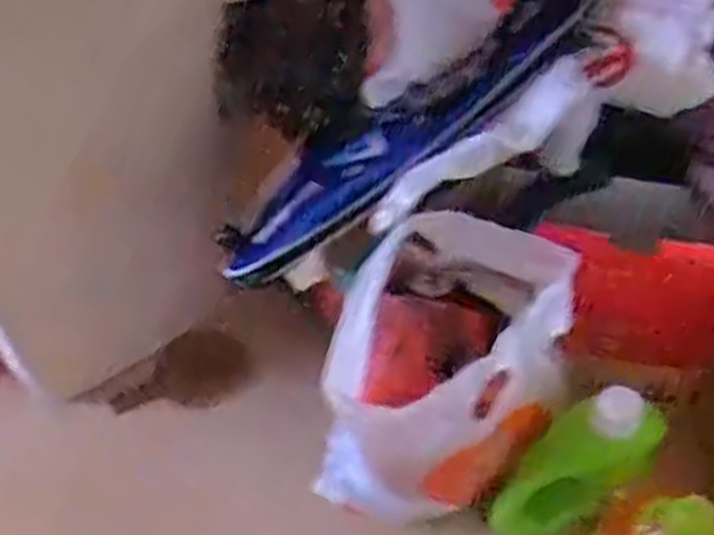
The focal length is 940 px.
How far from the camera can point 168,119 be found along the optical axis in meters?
1.291

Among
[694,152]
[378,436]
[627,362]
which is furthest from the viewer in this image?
[694,152]

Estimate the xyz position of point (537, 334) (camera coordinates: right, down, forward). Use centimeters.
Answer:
(23.0, 8.6, 120.8)

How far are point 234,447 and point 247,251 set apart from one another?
1.320 ft

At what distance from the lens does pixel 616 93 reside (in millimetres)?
1495

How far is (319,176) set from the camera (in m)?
1.290

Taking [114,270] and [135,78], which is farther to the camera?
[114,270]

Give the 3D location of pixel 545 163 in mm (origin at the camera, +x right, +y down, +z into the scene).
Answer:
(263, -146, 1339)

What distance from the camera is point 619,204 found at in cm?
147.5

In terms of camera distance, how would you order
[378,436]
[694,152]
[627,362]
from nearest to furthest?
[378,436], [627,362], [694,152]

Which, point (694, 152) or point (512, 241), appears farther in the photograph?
point (694, 152)

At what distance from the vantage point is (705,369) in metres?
1.323

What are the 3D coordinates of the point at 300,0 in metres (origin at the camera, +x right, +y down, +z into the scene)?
(-0.072, -0.337, 1.196)

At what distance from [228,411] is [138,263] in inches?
12.17

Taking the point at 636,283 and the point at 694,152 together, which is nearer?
the point at 636,283

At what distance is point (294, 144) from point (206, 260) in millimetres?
249

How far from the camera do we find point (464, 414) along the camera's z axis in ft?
3.804

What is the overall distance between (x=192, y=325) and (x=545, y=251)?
57.4cm

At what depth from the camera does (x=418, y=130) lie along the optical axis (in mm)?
1258

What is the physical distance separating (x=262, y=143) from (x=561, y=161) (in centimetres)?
42.8

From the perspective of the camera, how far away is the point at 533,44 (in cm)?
141.3

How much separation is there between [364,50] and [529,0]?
0.238m

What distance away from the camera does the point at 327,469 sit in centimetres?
149.5
